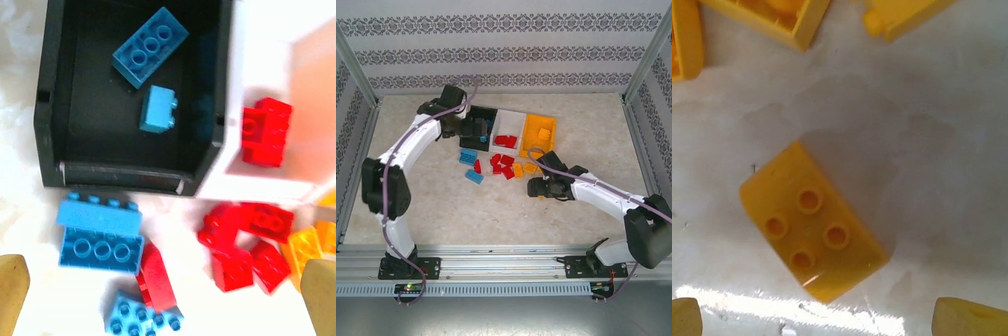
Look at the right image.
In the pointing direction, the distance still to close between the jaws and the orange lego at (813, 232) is 3.1 cm.
